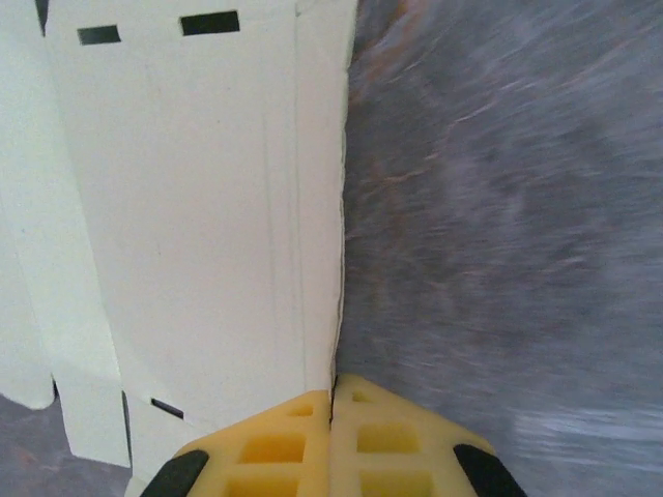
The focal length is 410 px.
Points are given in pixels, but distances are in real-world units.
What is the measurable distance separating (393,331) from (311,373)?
0.115ft

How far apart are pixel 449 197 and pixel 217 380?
0.11m

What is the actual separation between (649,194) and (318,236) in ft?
0.28

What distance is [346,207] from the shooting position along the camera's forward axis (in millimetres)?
124

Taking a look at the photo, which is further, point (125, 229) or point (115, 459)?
point (115, 459)

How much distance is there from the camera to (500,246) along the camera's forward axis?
0.11 meters

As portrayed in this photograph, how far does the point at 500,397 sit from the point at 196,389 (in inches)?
4.56

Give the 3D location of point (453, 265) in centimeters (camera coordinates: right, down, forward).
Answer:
(3.6, 0.5, 11.5)

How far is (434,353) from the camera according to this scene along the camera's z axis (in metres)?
0.12

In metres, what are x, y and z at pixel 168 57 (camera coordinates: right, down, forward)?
(-0.053, -0.064, 0.135)

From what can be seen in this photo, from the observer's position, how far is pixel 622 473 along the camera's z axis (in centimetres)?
10.9

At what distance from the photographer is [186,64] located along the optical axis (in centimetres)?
13.2

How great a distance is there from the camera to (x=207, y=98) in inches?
5.21

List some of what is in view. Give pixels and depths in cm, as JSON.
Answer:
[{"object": "paper box", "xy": [198, 229], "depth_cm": 14.6}]

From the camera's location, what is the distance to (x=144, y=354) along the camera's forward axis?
0.17 m

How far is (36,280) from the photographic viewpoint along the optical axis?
191 mm

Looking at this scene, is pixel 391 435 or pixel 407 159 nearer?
pixel 391 435

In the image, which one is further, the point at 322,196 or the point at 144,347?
the point at 144,347
